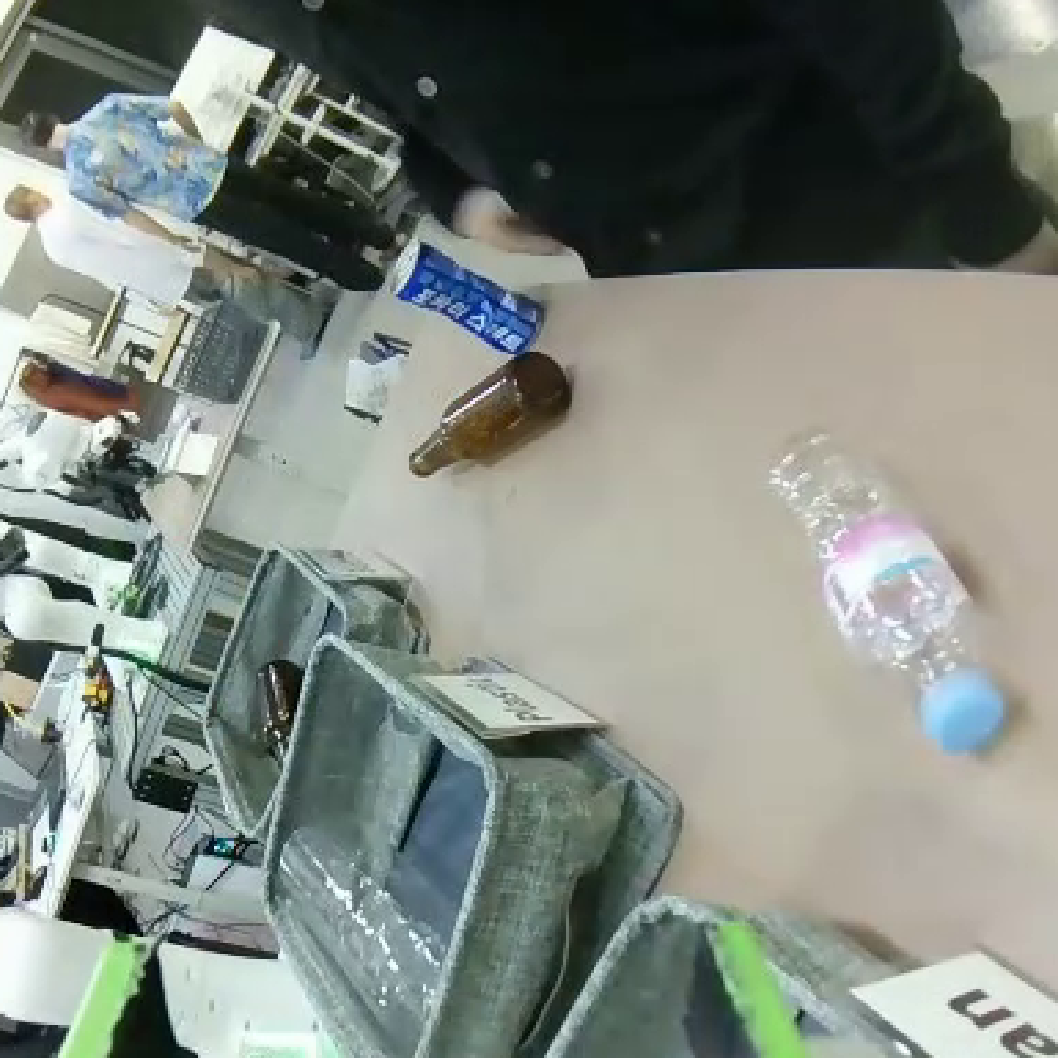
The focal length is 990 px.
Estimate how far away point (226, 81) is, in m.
4.249
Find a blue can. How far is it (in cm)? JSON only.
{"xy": [471, 298], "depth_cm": 78.8}
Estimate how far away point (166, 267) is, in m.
4.337
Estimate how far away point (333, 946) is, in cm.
67.1
